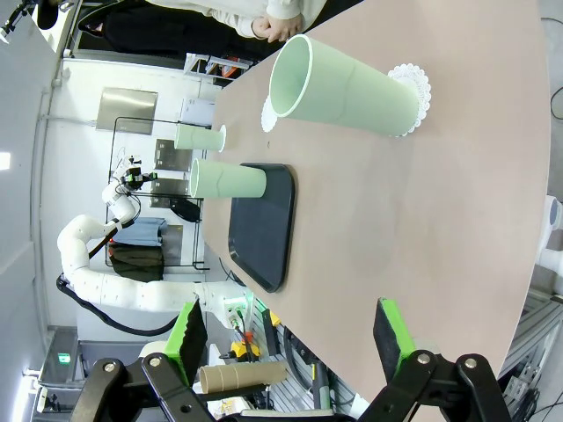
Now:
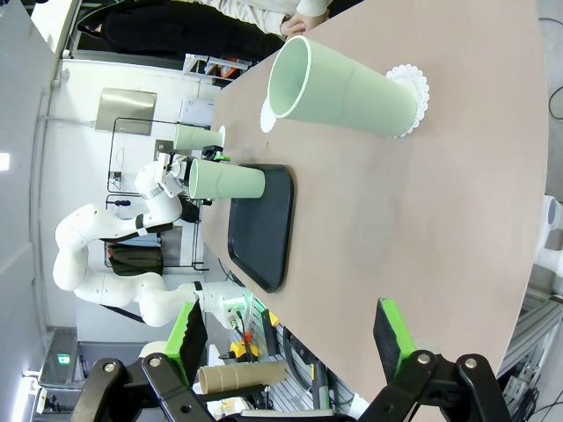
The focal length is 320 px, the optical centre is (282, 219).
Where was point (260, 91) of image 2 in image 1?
[261, 91]
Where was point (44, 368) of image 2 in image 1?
[44, 368]
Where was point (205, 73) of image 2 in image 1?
[206, 72]
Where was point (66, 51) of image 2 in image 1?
[67, 50]
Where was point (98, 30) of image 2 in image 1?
[99, 29]
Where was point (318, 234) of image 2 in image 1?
[319, 233]
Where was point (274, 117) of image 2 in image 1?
[275, 116]
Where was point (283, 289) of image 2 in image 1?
[284, 289]
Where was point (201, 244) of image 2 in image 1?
[202, 244]
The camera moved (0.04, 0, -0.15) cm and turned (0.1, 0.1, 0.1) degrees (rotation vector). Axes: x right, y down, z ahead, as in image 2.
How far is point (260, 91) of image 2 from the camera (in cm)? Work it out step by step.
Match in image 1: (261, 91)
Lens distortion: too large to triangulate
Depth by eye ≈ 77.0 cm
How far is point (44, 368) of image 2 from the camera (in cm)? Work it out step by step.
Match in image 1: (44, 368)
Lens distortion: too large to triangulate
Depth by eye ≈ 312.8 cm
